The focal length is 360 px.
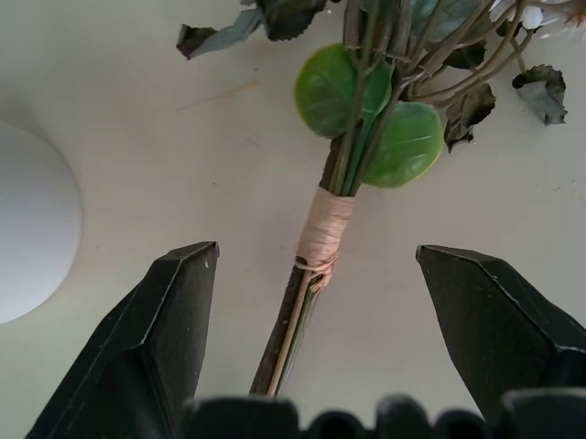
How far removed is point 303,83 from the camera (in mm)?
103

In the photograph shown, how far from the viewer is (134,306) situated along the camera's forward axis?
65mm

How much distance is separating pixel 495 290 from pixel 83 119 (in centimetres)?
15.4

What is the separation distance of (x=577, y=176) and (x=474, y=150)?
0.038 m

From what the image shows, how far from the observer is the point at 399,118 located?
10.4 centimetres

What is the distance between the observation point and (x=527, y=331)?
0.204ft

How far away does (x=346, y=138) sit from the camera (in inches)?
4.01

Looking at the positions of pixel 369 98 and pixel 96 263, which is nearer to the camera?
pixel 369 98

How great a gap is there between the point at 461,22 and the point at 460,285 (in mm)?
77

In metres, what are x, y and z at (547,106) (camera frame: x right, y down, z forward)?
(0.092, -0.040, 0.127)

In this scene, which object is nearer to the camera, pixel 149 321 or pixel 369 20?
pixel 149 321

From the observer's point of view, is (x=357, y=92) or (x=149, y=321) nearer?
(x=149, y=321)

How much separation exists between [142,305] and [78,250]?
0.312 feet

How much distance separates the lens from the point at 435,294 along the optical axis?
9.6 cm

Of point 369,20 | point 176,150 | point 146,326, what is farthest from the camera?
point 176,150

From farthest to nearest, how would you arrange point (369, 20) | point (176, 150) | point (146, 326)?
point (176, 150), point (369, 20), point (146, 326)

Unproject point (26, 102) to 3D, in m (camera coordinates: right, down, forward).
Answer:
(-0.107, -0.047, 0.145)

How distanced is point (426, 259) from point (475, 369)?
35 millimetres

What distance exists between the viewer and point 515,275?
0.072 meters

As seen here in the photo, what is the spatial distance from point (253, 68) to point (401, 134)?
0.206ft

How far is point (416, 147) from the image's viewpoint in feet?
0.341

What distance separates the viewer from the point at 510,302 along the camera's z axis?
66 mm

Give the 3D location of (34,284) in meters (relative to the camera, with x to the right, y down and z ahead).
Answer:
(-0.099, 0.026, 0.140)
